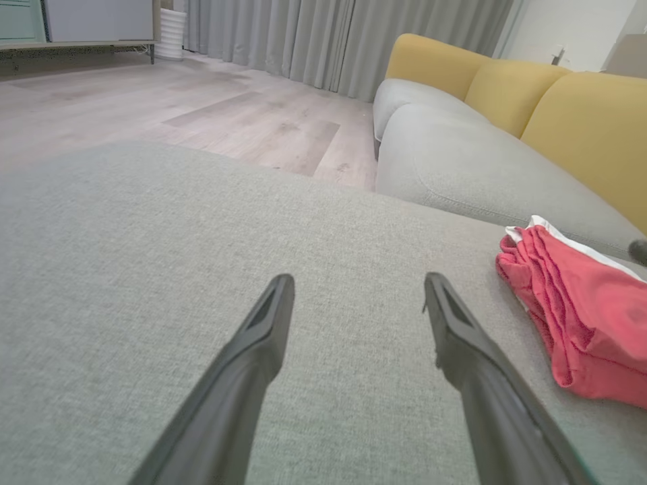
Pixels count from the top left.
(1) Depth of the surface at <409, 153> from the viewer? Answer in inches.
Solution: 31.4 in or so.
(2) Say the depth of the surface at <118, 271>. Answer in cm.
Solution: It's 20.9 cm away.
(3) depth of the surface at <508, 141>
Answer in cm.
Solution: Roughly 106.6 cm.
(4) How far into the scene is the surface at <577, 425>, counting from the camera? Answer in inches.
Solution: Close to 6.5 in.
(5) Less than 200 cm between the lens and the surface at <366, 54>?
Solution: no
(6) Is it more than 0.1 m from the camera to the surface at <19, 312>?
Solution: yes
